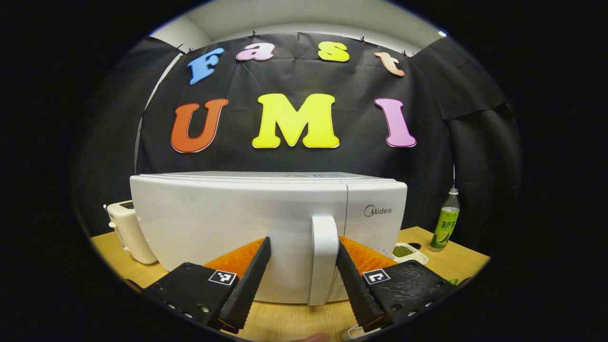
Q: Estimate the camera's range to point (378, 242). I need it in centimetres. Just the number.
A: 13.3
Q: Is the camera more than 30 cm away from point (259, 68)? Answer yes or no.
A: yes
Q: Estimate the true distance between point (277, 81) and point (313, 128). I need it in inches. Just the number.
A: 12.6
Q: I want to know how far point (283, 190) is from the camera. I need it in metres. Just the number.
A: 0.131
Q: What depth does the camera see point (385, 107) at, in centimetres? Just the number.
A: 55.0
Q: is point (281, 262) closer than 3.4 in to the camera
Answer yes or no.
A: no
